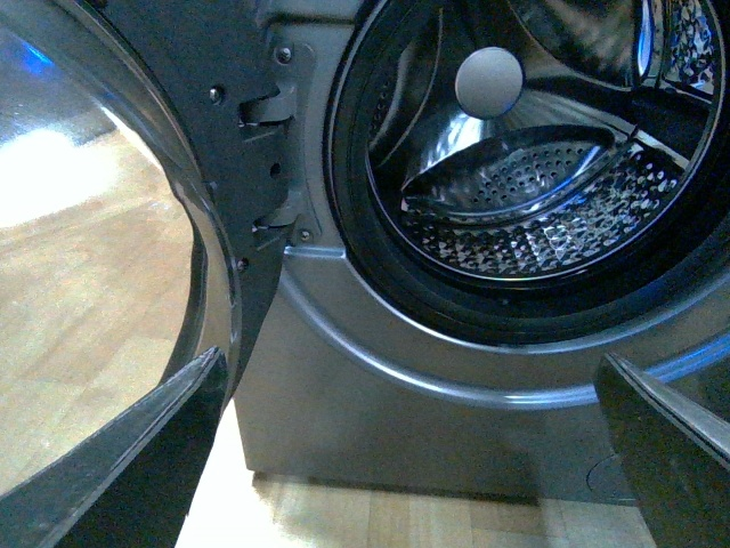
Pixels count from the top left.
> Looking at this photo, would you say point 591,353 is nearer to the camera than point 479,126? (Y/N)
Y
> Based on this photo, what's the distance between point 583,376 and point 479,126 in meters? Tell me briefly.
That's roughly 0.468 m.
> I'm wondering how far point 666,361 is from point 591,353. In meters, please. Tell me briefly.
Roughly 0.074 m in a straight line.
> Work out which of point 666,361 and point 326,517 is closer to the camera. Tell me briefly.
The closer one is point 666,361.
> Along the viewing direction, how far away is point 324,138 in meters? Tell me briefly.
That's 0.355 m.
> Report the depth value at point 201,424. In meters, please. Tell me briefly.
0.087 m or so.
